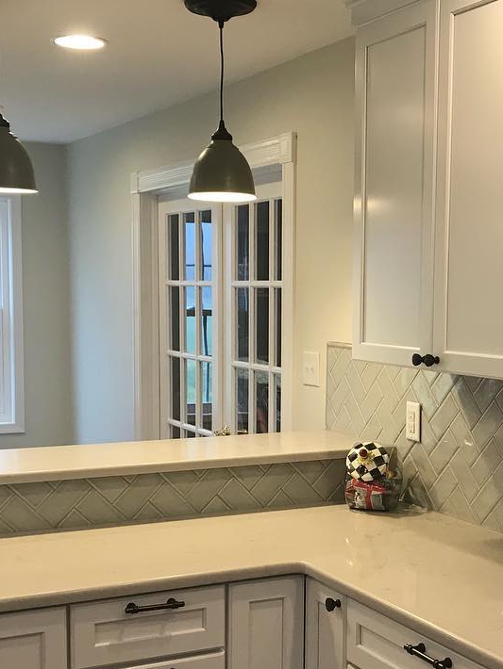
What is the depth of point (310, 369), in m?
3.766
